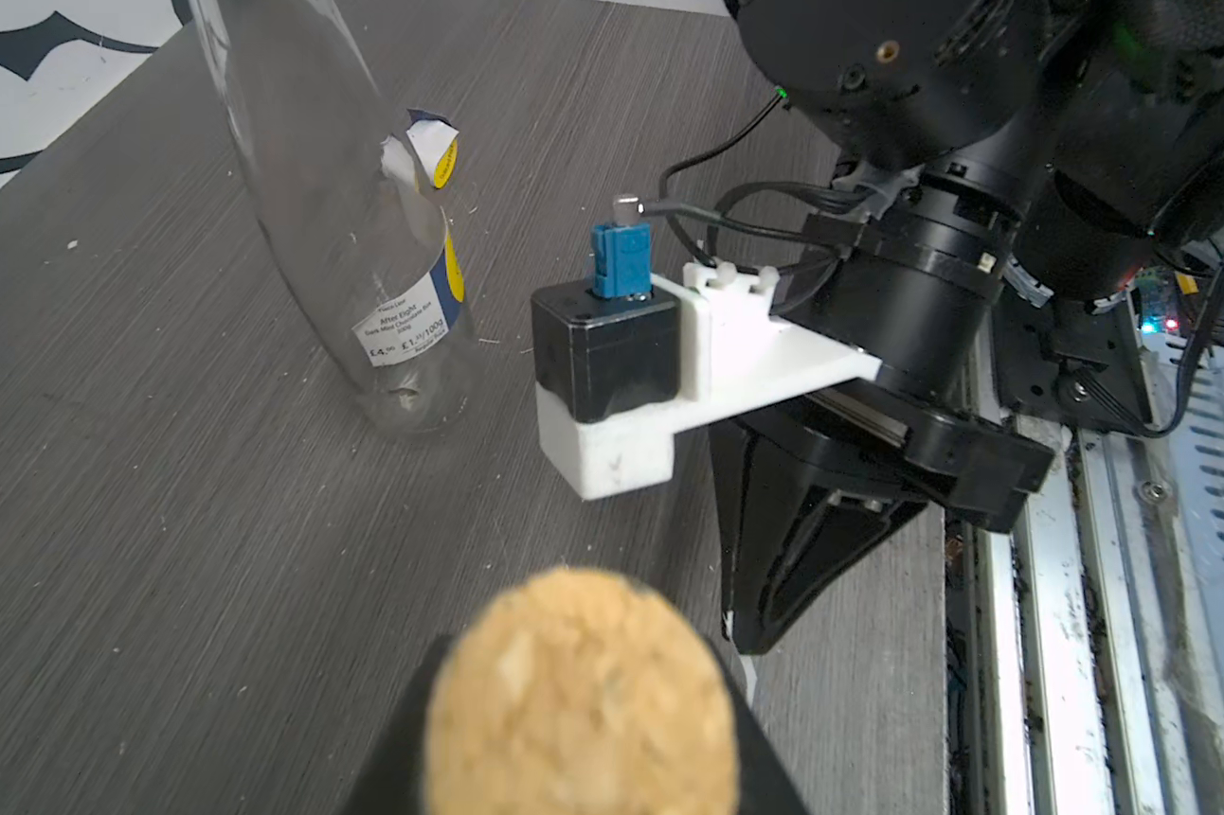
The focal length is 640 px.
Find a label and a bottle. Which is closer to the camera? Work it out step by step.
Label: pixel (407, 325), depth ≈ 28.4 cm
Bottle: pixel (338, 183), depth ≈ 23.5 cm
Comparison: 23.5 < 28.4
Closer to the camera: bottle
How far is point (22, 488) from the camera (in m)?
0.361
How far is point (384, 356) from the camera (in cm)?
29.0
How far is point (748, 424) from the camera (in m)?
0.197
